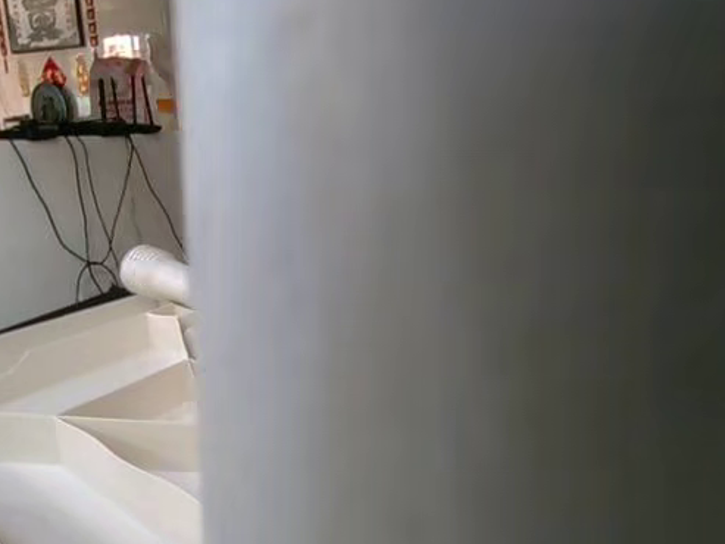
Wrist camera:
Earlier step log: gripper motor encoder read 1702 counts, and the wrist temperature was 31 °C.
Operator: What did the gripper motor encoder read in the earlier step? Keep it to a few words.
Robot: 1702 counts
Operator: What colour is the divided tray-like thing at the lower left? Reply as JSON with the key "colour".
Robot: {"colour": "cream"}
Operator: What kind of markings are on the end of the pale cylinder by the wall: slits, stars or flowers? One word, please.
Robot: Slits
Operator: How far is it from the spot at [493, 262] over to point [450, 252]? Give it in centimetres. Format: JSON
Robot: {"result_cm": 0.5}
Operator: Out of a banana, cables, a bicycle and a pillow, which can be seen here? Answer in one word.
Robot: Cables
Operator: What distance is point [256, 109] from the camera at? Give it in centimetres. Format: JSON
Robot: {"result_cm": 7.3}
Operator: Camera distance of the spot at [493, 262]? Give it in centimetres. Format: JSON
Robot: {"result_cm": 6.9}
